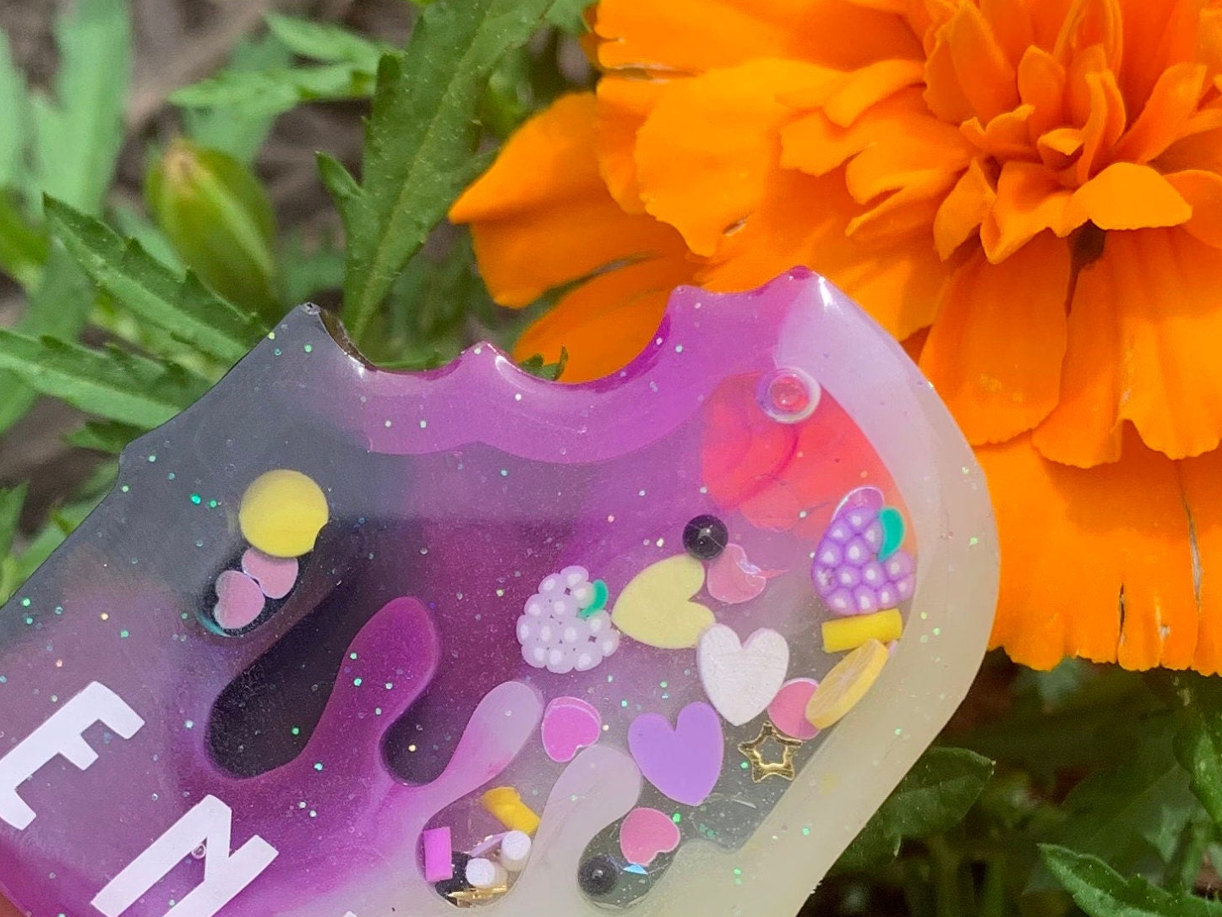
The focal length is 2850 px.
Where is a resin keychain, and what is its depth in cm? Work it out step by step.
Location: (475, 715)
Opposite edges: (26, 913), (984, 487)
Size in pixels = √((984 − 26)² + (913 − 487)²) = 1048 px
True size ≈ 5.5 cm
Distance = focal length × true size / size in pixels = 2850 × 5.5 / 1048 = 15.0 cm
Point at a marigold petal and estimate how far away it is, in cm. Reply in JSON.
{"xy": [1152, 555], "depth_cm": 15.4}
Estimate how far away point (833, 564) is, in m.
0.147
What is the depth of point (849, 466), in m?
0.146
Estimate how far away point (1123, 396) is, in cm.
15.2
